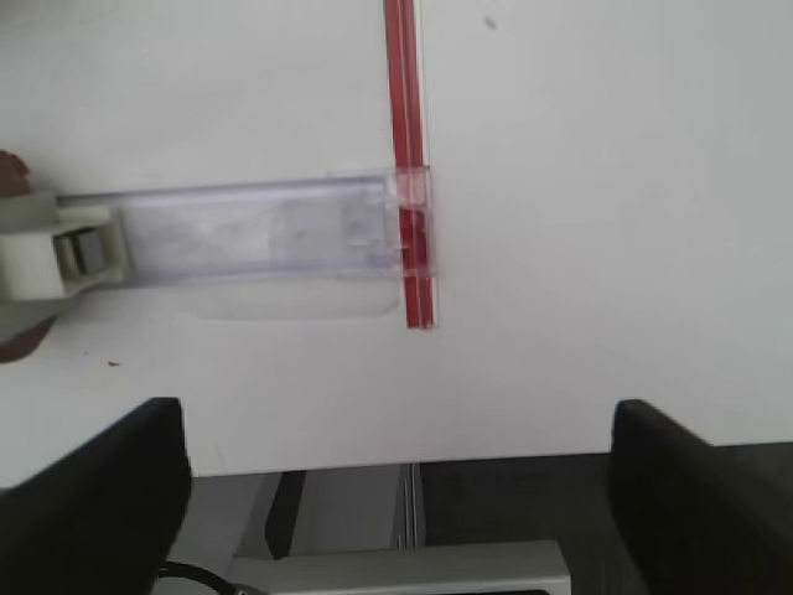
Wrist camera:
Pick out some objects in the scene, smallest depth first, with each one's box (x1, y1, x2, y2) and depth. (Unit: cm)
- beige plastic part: [0, 192, 128, 342], 17.9 cm
- brown round object: [0, 151, 55, 364], 18.9 cm
- red strip: [384, 0, 435, 328], 20.8 cm
- clear plastic box: [66, 169, 434, 288], 22.0 cm

